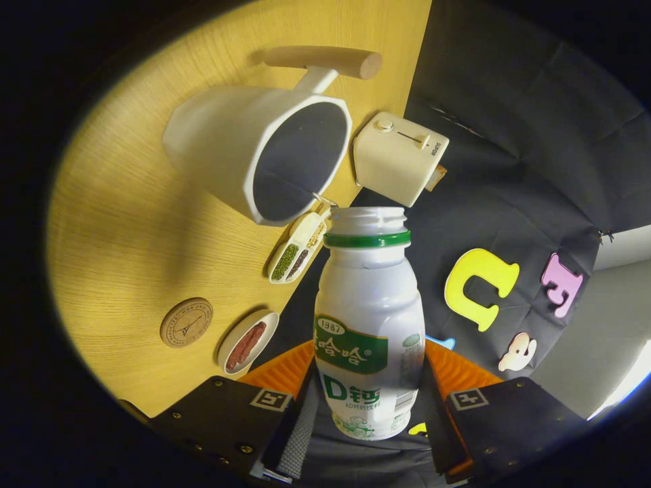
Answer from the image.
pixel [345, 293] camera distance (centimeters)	9
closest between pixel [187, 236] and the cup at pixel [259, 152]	cup at pixel [259, 152]
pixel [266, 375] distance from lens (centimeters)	9
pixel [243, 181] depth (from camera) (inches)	4
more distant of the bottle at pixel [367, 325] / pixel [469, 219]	pixel [469, 219]
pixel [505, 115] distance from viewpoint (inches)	21
